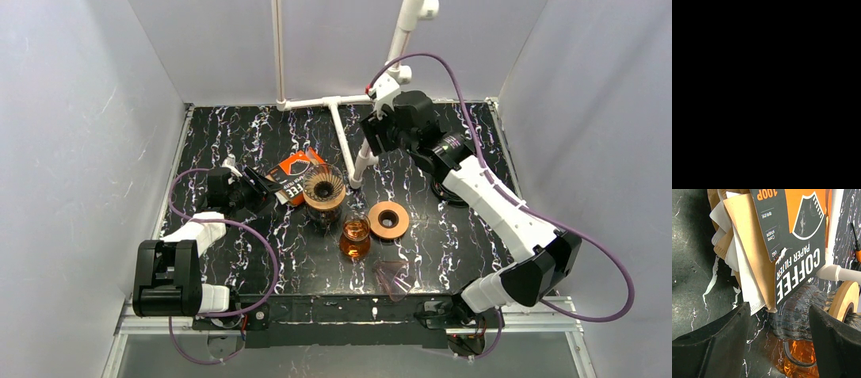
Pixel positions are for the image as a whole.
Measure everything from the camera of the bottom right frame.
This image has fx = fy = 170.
lens-to-filter box near (795, 240) distance ... 7.4 inches.
the filter box near (795, 240) lateral offset from the gripper axis ... 0.7 inches right.
